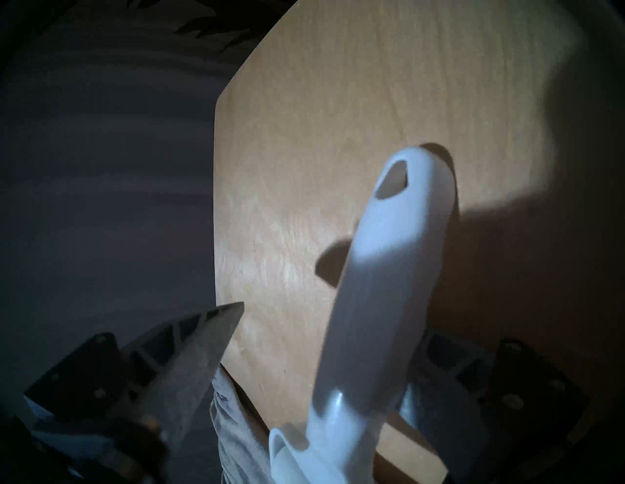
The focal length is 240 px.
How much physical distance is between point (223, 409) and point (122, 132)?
2.877 feet

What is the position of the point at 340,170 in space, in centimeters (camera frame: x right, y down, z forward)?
(1.7, -3.6, 12.3)

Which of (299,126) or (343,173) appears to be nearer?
(343,173)

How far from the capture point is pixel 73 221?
0.663 m

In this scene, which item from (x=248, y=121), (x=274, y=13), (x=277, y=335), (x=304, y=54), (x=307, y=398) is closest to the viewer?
(x=304, y=54)

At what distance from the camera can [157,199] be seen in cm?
80.8

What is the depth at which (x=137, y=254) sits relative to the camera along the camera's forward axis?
0.802 meters

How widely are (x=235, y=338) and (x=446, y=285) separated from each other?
0.289 metres

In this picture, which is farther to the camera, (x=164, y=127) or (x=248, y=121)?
(x=164, y=127)

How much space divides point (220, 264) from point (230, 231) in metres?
0.075

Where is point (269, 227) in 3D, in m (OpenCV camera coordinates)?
(-0.033, -0.010, 0.196)

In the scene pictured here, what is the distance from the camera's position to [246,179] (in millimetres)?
232

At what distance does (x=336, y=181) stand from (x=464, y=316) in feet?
0.281

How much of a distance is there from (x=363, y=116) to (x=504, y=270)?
0.283 feet

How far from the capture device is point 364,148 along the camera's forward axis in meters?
0.108

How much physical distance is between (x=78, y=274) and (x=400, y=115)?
104.8 cm

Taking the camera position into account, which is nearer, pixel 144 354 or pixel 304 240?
pixel 144 354

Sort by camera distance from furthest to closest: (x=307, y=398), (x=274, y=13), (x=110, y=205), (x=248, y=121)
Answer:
(x=110, y=205), (x=274, y=13), (x=248, y=121), (x=307, y=398)

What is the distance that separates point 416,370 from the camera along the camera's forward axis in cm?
6.7

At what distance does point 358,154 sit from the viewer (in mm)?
112

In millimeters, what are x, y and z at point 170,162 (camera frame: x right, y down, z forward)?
(-499, -279, 806)

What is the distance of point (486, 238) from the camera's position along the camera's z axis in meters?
0.070

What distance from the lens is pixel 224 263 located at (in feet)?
1.027
